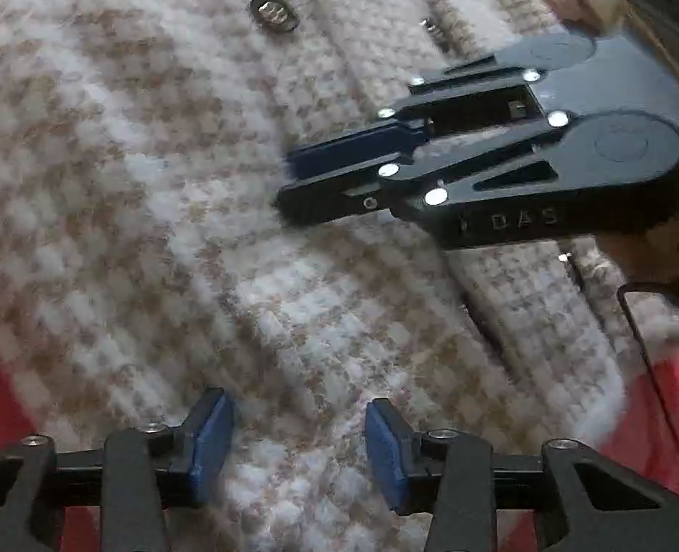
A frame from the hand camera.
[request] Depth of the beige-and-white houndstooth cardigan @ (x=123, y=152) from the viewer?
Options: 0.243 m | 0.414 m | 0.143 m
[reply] 0.143 m
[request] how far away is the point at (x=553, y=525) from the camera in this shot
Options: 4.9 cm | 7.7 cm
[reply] 7.7 cm
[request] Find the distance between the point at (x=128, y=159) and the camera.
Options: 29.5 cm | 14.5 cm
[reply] 14.5 cm
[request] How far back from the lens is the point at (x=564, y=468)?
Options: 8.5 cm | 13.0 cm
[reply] 8.5 cm
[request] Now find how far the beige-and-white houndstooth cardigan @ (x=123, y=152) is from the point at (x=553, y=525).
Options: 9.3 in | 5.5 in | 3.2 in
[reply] 5.5 in
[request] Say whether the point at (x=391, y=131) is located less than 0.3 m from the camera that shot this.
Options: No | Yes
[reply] Yes
